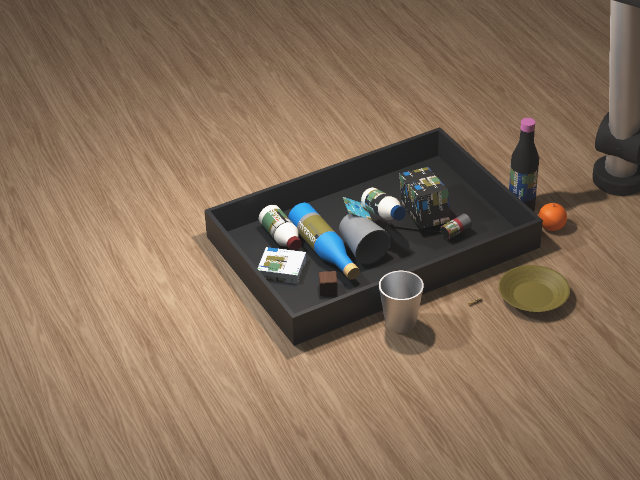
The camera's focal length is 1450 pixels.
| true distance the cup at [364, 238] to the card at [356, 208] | 0.07 m |
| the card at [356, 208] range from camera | 3.11 m |
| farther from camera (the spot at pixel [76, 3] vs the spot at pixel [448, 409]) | the spot at pixel [76, 3] |
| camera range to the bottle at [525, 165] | 3.11 m |
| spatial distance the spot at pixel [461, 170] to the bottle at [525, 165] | 0.22 m |
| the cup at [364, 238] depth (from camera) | 3.12 m |
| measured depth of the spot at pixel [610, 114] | 3.15 m |
